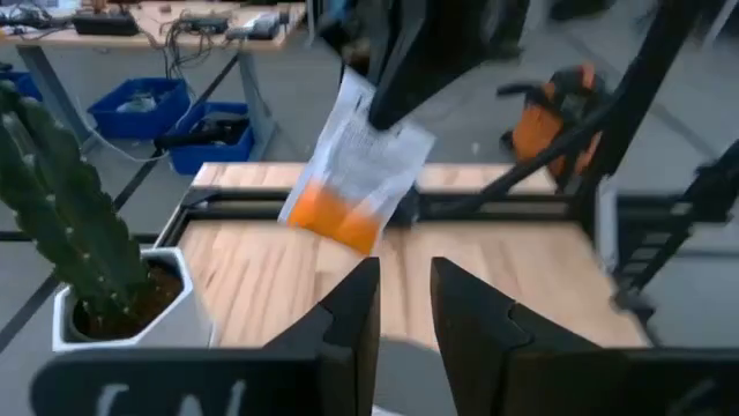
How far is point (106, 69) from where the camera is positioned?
2996 millimetres

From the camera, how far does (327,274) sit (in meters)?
0.600

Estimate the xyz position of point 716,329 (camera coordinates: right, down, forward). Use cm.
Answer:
(135.6, 46.7, 146.0)

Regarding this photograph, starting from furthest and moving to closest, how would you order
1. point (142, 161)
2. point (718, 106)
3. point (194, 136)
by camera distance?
1. point (718, 106)
2. point (142, 161)
3. point (194, 136)

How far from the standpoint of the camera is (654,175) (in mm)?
2254

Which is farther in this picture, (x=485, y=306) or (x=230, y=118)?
(x=230, y=118)

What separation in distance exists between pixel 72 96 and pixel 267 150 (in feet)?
4.140

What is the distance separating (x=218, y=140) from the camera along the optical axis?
7.472ft

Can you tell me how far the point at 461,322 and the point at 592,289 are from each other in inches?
23.99

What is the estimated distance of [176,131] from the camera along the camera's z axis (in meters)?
2.228

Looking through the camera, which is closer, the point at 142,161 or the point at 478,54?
the point at 478,54

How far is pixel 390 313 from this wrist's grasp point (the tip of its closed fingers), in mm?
454

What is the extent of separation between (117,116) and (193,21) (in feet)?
3.281

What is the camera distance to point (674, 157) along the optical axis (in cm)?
240.4

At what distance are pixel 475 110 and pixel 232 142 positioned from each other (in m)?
1.815

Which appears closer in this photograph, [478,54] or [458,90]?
[478,54]

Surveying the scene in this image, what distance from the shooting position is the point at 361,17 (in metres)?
0.226

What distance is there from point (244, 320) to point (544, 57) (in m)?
4.000

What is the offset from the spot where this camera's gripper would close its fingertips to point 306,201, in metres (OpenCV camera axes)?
(-0.043, -0.024, 0.075)

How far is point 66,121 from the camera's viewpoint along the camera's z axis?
234.3 cm

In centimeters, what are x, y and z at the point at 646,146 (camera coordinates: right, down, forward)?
(185.7, -44.3, 251.3)

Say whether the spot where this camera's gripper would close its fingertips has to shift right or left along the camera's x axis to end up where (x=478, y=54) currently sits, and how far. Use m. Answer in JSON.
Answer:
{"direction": "right", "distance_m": 0.049}

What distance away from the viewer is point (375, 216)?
0.681 feet

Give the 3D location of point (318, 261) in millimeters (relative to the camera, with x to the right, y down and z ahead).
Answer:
(-90, 83, 619)

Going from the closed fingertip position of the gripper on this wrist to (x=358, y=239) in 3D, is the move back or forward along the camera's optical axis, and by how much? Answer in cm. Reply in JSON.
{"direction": "forward", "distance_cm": 9.5}

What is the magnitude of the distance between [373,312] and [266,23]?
2039 mm

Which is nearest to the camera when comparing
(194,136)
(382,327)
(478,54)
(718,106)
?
(478,54)
